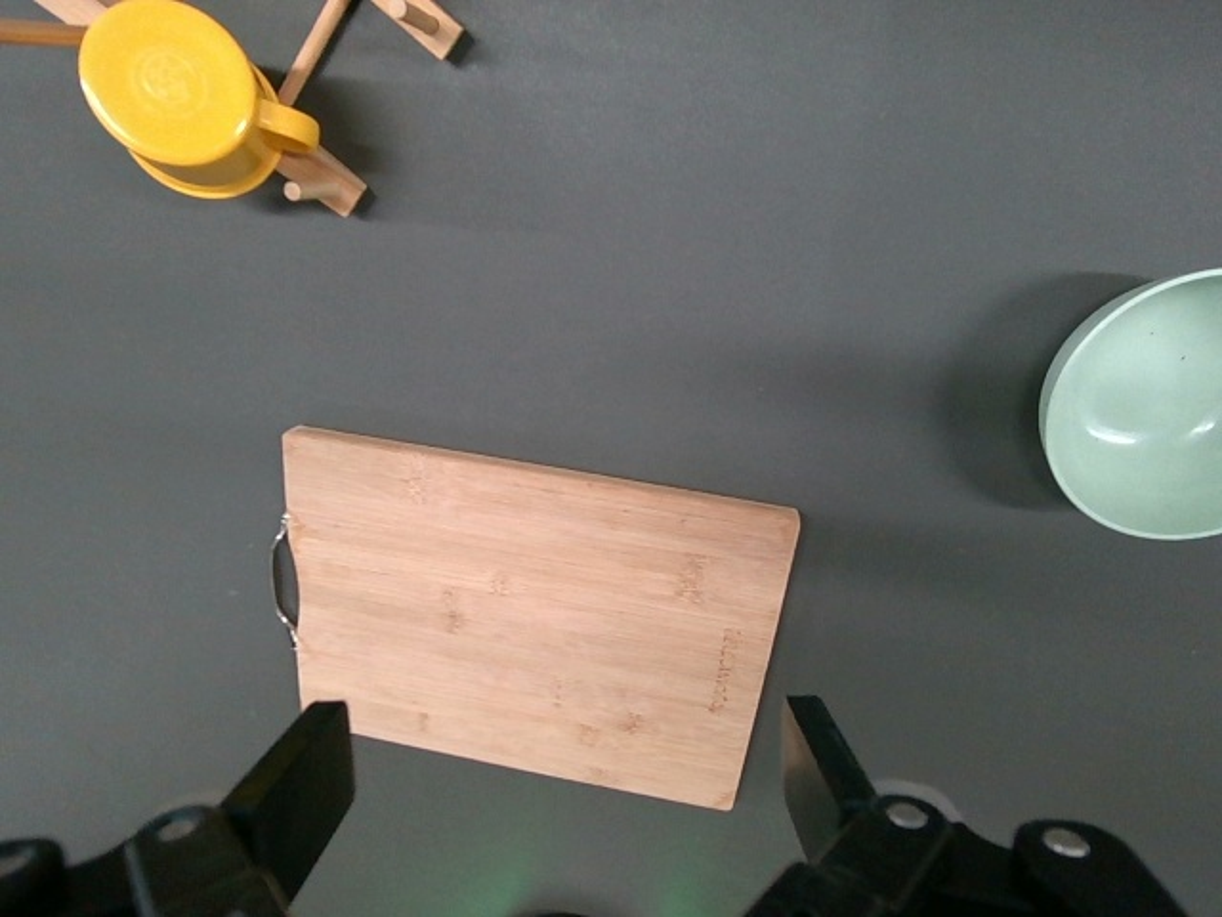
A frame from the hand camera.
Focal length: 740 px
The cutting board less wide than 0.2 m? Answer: No
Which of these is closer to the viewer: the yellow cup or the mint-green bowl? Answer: The yellow cup
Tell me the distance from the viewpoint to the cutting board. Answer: 0.492 m
